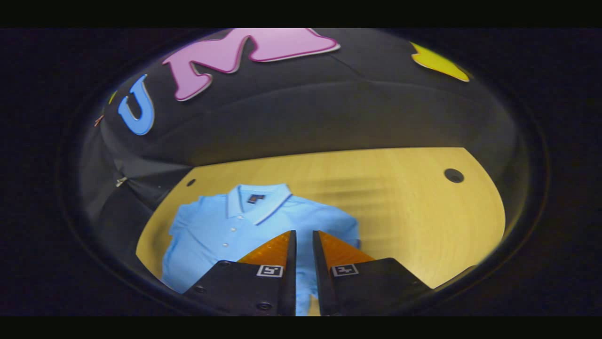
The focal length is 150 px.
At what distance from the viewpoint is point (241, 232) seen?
0.28 m

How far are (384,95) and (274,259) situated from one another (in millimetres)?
383

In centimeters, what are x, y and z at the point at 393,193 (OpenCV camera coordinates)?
(19.6, 5.0, 27.6)

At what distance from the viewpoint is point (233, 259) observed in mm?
231

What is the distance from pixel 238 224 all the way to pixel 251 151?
297 mm

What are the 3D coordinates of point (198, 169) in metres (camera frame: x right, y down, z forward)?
(-0.511, -0.020, 0.618)

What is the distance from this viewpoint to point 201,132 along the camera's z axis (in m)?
0.41

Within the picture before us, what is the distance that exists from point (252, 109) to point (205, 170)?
1.430 ft

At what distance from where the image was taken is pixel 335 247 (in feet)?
0.34

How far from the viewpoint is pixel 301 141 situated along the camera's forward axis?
43.6 cm

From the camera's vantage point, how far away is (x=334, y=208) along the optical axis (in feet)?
0.92

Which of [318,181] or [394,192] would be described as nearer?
[394,192]

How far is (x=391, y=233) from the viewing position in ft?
0.69

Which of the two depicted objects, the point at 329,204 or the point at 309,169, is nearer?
the point at 329,204

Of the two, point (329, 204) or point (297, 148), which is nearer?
point (329, 204)

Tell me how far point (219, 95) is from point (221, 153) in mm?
275

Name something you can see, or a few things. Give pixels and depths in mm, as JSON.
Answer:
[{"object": "light blue polo shirt", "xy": [221, 230], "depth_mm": 293}, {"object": "wooden table", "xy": [414, 207], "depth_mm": 232}]

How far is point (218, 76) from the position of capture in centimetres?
24.2
